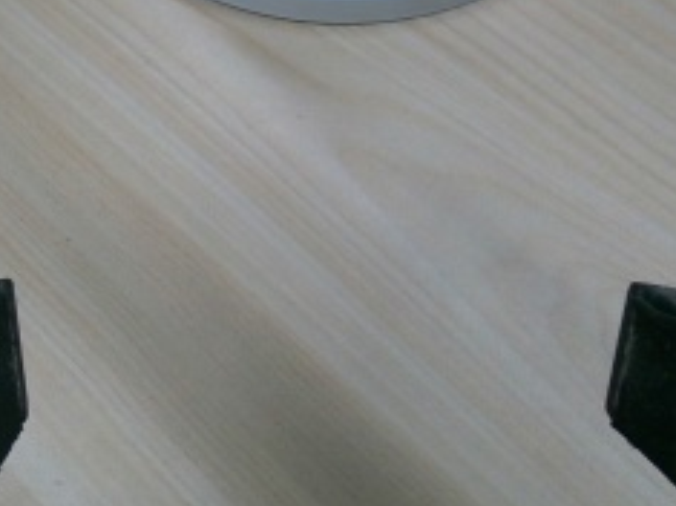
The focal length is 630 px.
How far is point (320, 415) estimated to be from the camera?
17.1cm

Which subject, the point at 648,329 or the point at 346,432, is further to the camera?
the point at 346,432

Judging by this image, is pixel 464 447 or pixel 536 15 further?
pixel 536 15

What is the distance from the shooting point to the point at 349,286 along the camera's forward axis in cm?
18.3

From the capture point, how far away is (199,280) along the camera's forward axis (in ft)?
0.591

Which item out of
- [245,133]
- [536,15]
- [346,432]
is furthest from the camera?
[536,15]

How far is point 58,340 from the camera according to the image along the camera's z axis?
0.171 metres

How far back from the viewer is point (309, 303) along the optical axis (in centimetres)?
18.1

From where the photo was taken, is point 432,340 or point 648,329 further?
point 432,340

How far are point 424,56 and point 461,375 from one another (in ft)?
0.340

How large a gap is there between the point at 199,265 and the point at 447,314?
0.073m

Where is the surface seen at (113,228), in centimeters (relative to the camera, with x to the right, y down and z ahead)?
(-6.8, -0.7, 18.3)

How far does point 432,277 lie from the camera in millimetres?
186

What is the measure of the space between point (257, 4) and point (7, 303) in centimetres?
15.6

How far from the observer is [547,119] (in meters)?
0.206

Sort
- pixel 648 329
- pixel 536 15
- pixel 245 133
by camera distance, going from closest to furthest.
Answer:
pixel 648 329
pixel 245 133
pixel 536 15

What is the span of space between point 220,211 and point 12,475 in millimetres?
94

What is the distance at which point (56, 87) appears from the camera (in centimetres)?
19.6

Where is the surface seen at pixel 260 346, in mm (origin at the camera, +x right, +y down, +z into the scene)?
(-22, 27, 176)

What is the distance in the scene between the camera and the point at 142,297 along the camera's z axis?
0.177 m

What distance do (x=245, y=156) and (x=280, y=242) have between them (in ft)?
0.100

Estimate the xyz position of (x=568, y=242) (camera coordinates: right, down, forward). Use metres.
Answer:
(0.067, -0.003, 0.193)

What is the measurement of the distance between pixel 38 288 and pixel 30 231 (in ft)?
0.062
